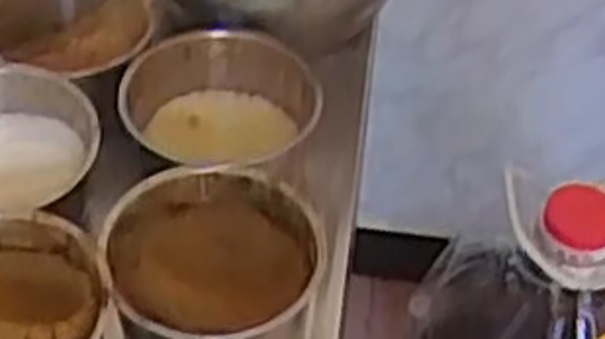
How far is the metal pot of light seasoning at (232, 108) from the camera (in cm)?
97.3
